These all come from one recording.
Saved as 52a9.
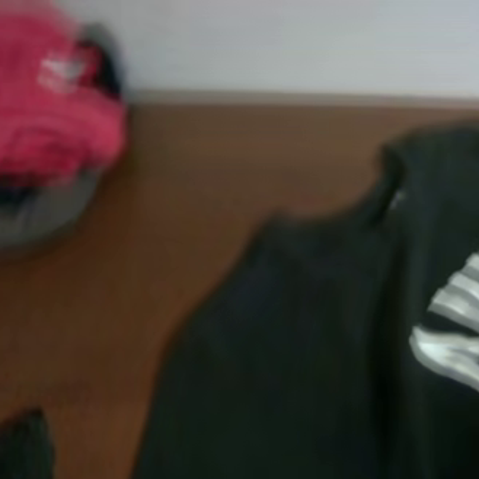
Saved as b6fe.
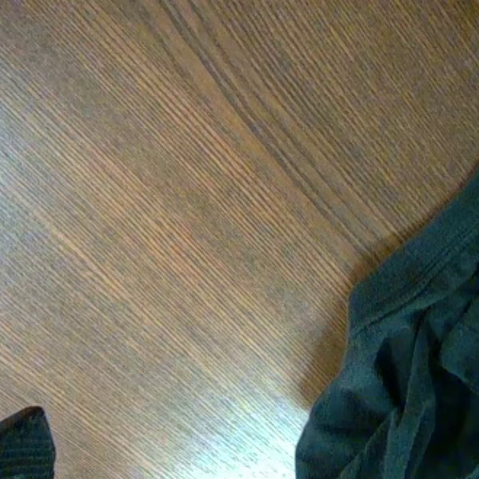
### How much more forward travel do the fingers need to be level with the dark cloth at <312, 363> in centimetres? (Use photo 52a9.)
Around 17.7 cm to go.

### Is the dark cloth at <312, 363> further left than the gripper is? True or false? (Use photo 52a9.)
false

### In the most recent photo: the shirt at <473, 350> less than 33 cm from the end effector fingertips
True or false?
true

